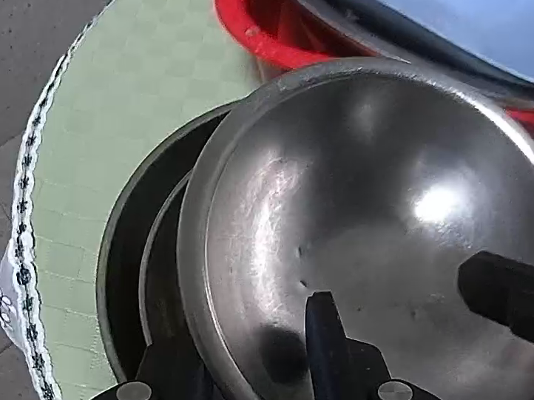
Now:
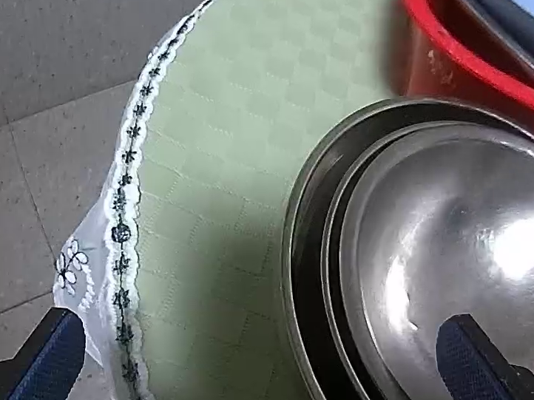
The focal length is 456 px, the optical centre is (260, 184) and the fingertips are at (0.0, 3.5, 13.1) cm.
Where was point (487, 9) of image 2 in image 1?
out of view
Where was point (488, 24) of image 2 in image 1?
[312, 5]
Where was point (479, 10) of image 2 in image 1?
out of view
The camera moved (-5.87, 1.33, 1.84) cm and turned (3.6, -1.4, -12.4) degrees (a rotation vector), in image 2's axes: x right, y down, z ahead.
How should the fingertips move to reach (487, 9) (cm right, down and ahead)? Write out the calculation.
In image 1: out of view, so can't triangulate
Estimated depth ≈ 18.6 cm
Right of the camera ≈ 10.8 cm
Down from the camera ≈ -8.3 cm
Offset = (right, down, depth) − fingertips = (10.8, -8.3, 18.6) − (0.0, 3.5, 13.1) = (10.8, -11.8, 5.5) cm
Between the fingers? no
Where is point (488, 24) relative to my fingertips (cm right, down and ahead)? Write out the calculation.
In image 1: (312, 5)
Lens distortion: too large to triangulate
Estimated depth ≈ 18.3 cm
Right of the camera ≈ 10.6 cm
Down from the camera ≈ -7.4 cm
Offset = (right, down, depth) − fingertips = (10.6, -7.4, 18.3) − (0.0, 3.5, 13.1) = (10.6, -10.9, 5.2) cm
Between the fingers? no
